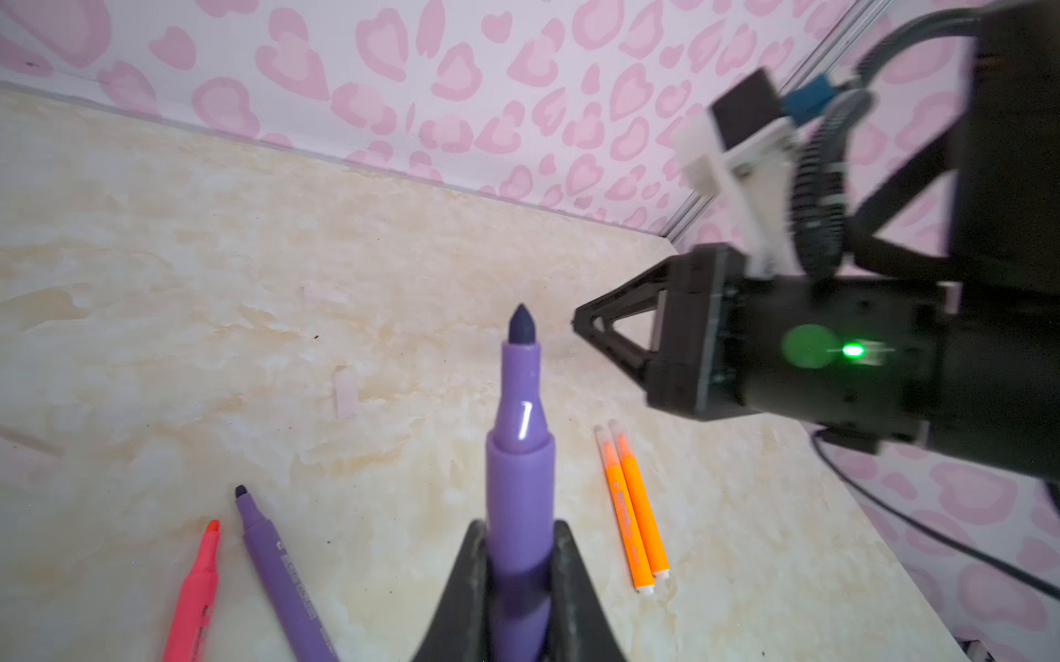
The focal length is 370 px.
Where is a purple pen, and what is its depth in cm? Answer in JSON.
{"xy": [520, 442], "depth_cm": 7.1}
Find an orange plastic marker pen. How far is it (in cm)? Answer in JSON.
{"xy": [193, 614], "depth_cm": 18.3}
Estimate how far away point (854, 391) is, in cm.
12.6
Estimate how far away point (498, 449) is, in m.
0.072
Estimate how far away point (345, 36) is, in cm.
39.7
